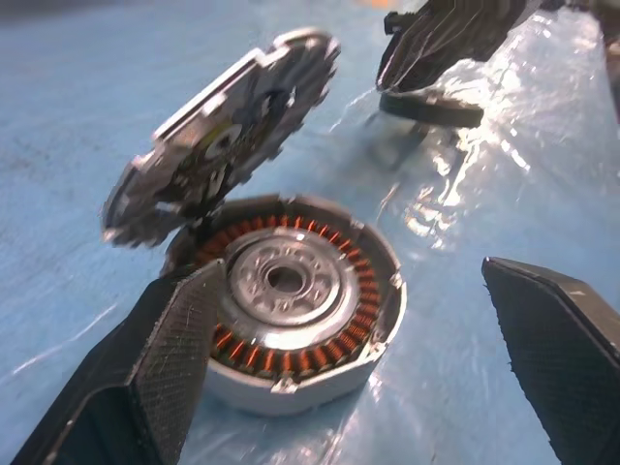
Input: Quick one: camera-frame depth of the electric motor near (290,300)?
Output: 14.0 cm
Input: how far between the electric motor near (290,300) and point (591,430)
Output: 9.4 cm
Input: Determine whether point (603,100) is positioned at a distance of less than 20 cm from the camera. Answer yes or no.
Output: no
